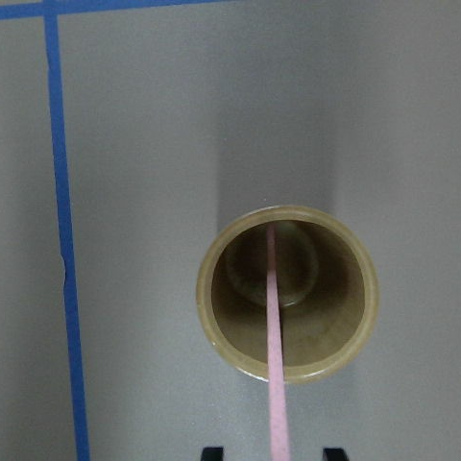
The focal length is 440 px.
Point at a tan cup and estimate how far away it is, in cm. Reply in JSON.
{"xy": [207, 289], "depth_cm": 20.4}
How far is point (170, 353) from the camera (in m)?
0.330
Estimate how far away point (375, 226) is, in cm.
32.0
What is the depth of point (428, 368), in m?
0.323
